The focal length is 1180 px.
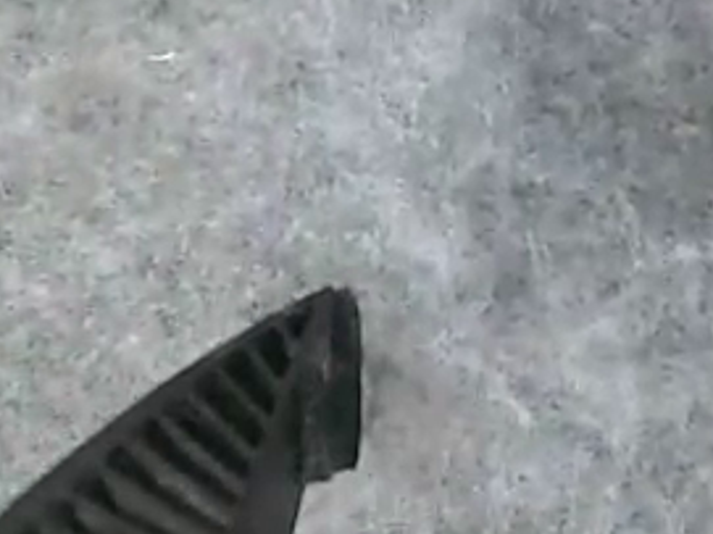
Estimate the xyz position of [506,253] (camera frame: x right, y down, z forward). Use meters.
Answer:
(0.021, -0.002, 0.165)

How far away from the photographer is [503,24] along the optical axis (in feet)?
0.518

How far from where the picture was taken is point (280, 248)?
0.171 metres

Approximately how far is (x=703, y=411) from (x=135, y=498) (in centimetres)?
9.4

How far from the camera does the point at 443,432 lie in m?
0.173

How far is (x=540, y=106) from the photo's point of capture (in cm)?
16.0

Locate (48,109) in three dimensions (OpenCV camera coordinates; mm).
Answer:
(-43, -23, 171)

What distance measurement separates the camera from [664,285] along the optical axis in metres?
0.162

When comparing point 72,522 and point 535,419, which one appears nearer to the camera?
point 72,522

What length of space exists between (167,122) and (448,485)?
6.6 cm

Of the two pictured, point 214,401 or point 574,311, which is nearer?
point 214,401

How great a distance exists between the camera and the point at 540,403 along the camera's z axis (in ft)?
0.556

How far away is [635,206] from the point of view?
161mm

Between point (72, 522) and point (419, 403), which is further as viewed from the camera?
point (419, 403)

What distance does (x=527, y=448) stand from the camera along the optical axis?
17.1cm

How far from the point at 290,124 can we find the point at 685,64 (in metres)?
0.055

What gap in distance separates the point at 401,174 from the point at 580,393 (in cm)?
4.0

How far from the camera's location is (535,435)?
0.560 feet

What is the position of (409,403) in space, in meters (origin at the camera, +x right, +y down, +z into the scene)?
(0.008, 0.019, 0.173)

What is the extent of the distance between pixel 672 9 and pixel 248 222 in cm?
6.6
